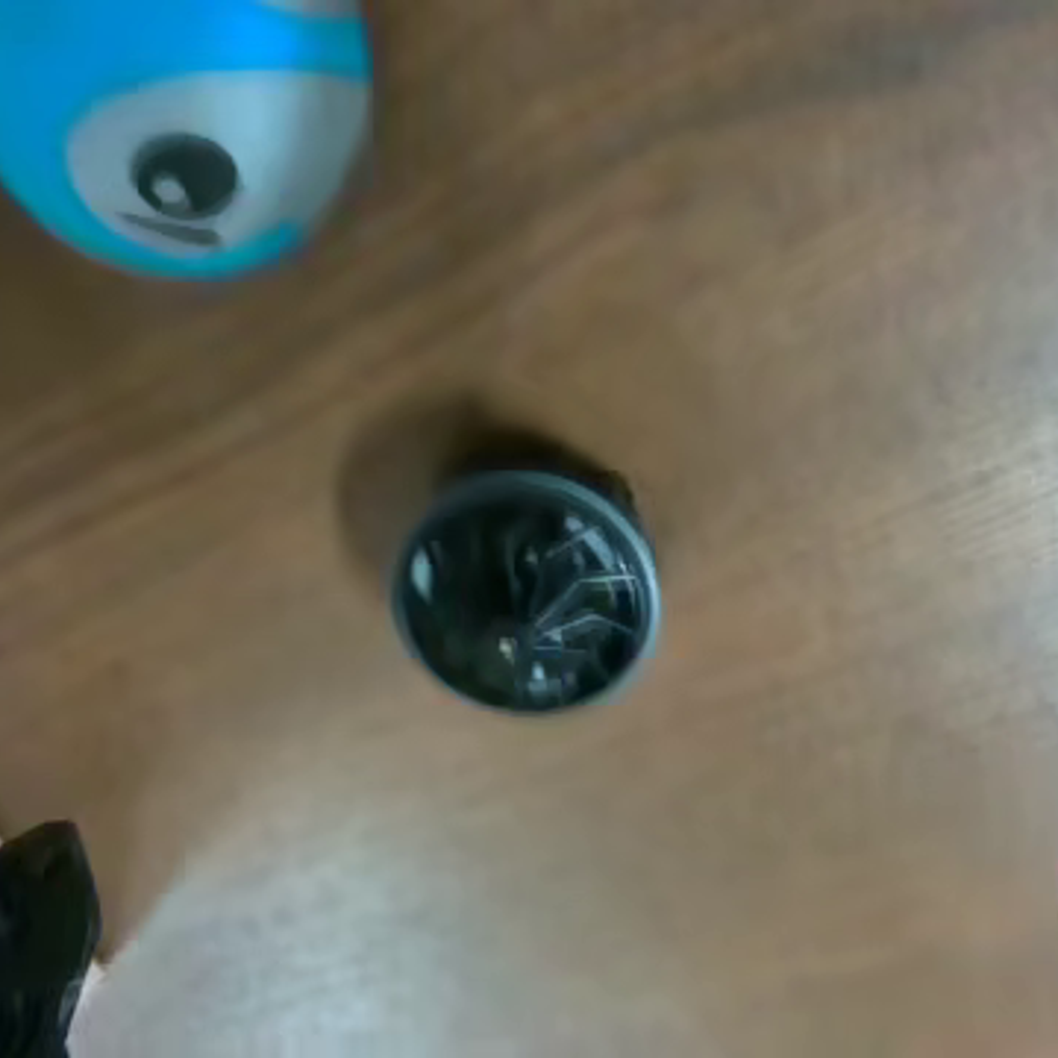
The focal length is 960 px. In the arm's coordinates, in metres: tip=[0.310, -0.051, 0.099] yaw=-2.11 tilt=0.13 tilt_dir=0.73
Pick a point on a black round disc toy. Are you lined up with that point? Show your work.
Black round disc toy: pixel (524, 583)
Spot straight below the gripper: (614, 535)
Gap right in the image ≈ -0.016 m
Gap up in the image ≈ -0.010 m
Image right, in the arm's axes = (cos(yaw), sin(yaw)) = (cos(-2.11), sin(-2.11)) = (-0.513, -0.858)
Image up, in the arm's axes = (-sin(yaw), cos(yaw)) = (0.858, -0.513)
Move = gap right * image right + gap up * image up = -0.016 * (-0.513, -0.858) + (-0.010) * (0.858, -0.513) = (0.000, 0.019) m
New position = tip + move = (0.310, -0.051) + (0.000, 0.019) = (0.310, -0.032) m
Distance to move = sqrt(0.000^2 + 0.019^2) = 0.019 m
Lined up (within 0.02 m)? 0.019 < 0.02, so yes
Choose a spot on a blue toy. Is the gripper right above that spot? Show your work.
Blue toy: pixel (166, 116)
Spot straight below the gripper: (614, 535)
Gap right in the image ≈ -0.058 m
Gap up in the image ≈ 0.070 m
Image right, in the arm's axes = (cos(yaw), sin(yaw)) = (cos(-2.11), sin(-2.11)) = (-0.513, -0.858)
Image up, in the arm's axes = (-sin(yaw), cos(yaw)) = (0.858, -0.513)
Move = gap right * image right + gap up * image up = -0.058 * (-0.513, -0.858) + 0.070 * (0.858, -0.513) = (0.090, 0.014) m
New position = tip + move = (0.310, -0.051) + (0.090, 0.014) = (0.400, -0.037) m
Distance to move = sqrt(0.090^2 + 0.014^2) = 0.091 m
Lined up (within 0.02 m)? 0.091 >= 0.02, so no
